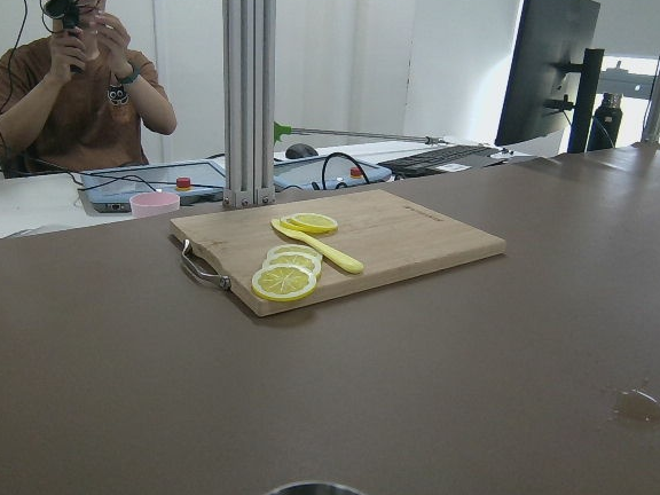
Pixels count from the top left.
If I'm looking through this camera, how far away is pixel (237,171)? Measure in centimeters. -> Close to 71.8 cm.
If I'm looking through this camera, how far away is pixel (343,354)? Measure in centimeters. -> Close to 42.3 cm.
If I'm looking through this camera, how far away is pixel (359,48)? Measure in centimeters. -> Close to 267.4 cm.
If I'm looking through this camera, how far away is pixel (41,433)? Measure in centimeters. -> Close to 32.4 cm.
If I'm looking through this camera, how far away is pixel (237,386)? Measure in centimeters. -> Close to 37.9 cm.
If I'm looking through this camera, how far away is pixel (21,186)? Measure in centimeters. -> Close to 113.9 cm.
